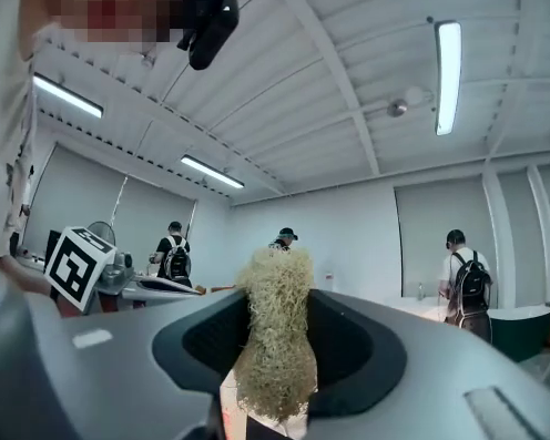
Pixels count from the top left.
[INFO] depth of the spot at pixel (380, 129): 1.61 m
[INFO] the spot at pixel (289, 69) distance to camera: 1.12 m
[INFO] dist the spot at pixel (138, 156) to the spot at pixel (143, 144): 0.69 m
